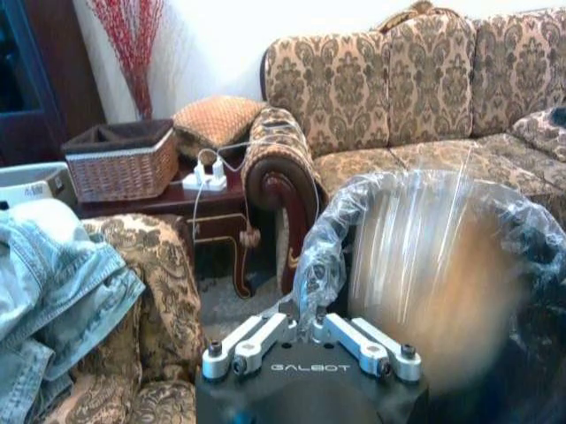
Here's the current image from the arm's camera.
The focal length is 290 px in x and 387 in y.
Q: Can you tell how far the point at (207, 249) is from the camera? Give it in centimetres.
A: I'd say 151.1 centimetres.
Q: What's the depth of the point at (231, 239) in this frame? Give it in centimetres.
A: The camera is 143.7 centimetres from the point at (231, 239).
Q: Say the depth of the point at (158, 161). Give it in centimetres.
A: 135.5 centimetres, roughly.
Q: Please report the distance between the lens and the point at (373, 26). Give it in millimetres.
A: Roughly 1926 millimetres.
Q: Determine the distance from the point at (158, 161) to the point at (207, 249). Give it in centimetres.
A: Close to 40.9 centimetres.
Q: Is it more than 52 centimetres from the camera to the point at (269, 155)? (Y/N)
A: Y.
